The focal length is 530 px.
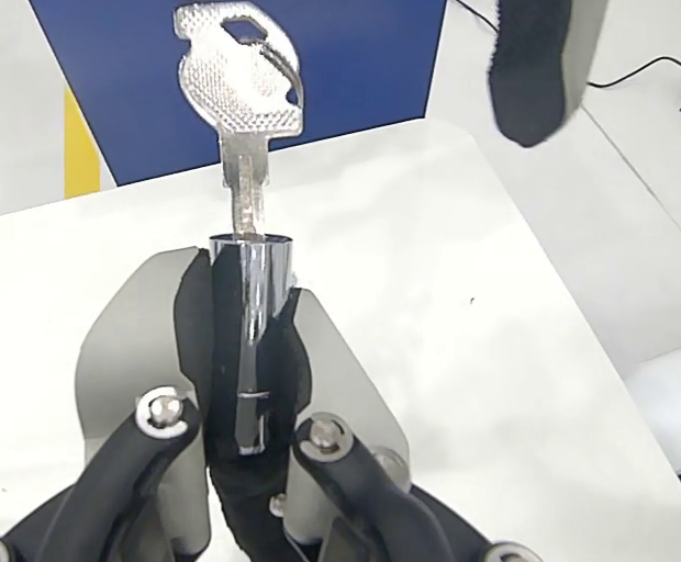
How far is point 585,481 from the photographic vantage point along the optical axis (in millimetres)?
392

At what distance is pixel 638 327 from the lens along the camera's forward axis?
1168mm

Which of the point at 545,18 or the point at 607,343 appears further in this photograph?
the point at 607,343

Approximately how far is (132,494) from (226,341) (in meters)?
0.043

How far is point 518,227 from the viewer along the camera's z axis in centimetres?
51.8

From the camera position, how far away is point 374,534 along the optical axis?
0.072 meters

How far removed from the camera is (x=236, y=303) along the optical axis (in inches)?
4.47

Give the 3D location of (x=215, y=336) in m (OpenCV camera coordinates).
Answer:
(-0.027, 0.012, 0.114)

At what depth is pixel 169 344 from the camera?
0.310ft

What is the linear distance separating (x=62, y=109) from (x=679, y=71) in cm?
179.1

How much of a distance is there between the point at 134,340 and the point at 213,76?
0.061 metres

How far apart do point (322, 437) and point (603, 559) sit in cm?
36.5

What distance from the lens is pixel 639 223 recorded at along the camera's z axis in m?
1.316

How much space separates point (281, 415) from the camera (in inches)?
4.46

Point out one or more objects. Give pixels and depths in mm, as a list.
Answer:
- lock [263,261]: 116 mm

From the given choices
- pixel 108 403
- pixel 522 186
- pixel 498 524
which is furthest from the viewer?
pixel 522 186

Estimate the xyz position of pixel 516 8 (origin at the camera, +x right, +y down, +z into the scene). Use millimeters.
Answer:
(43, -68, 140)

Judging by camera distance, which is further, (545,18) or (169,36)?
(169,36)
